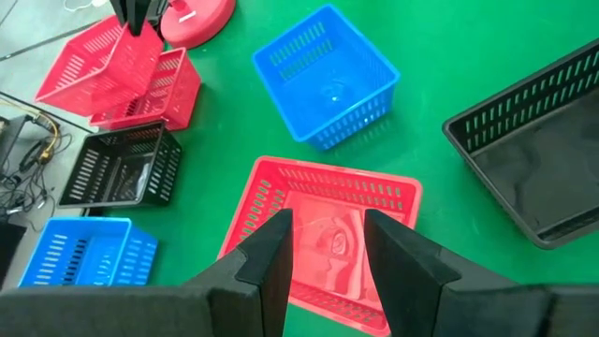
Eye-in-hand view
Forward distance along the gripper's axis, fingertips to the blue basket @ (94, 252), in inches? 9.5 in
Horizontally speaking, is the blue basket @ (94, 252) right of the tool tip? Nope
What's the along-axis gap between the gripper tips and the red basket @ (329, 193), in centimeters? 17.6 cm
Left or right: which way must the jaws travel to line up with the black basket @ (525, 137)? Right
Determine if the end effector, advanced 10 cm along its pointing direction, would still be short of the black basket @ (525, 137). Yep
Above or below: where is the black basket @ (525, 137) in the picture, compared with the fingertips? Above
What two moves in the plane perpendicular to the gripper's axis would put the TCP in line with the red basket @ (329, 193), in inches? 0.6 in to the right, 2.6 in down
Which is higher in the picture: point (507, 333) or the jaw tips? The jaw tips
